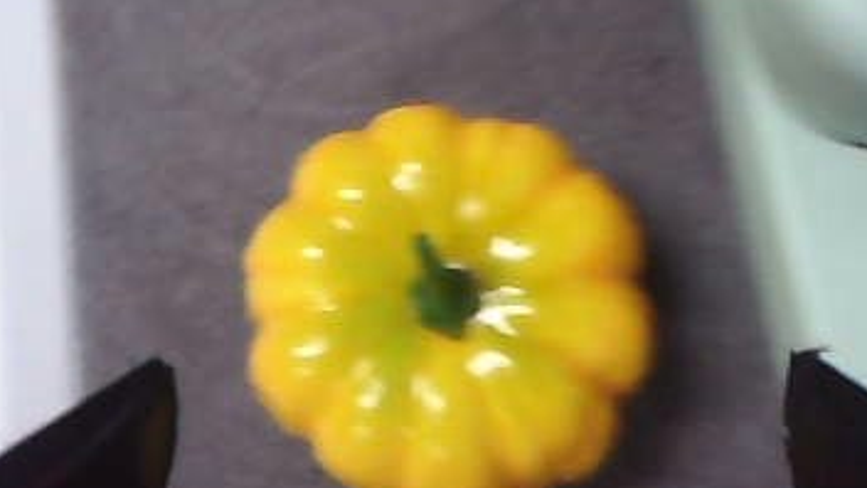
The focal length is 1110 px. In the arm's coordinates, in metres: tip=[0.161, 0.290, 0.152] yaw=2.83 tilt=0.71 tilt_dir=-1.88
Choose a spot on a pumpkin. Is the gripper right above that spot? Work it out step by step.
Pumpkin: at (449, 311)
Going straight down, the gripper lands at: (478, 441)
Offset right in the image ≈ -0.005 m
Offset up in the image ≈ 0.023 m
Image right, in the arm's axes = (cos(yaw), sin(yaw)) = (cos(2.83), sin(2.83)) = (-0.952, 0.307)
Image up, in the arm's axes = (-sin(yaw), cos(yaw)) = (-0.307, -0.952)
Move = offset right · image right + offset up · image up = -0.005 · (-0.952, 0.307) + 0.023 · (-0.307, -0.952) = (-0.002, -0.023) m
Goal = tip + move = (0.161, 0.290) + (-0.002, -0.023) = (0.159, 0.267) m
Distance to move = √((-0.002)² + (-0.023)²) = 0.023 m
Lined up (within 0.02 m)? 0.023 ≥ 0.02, so no
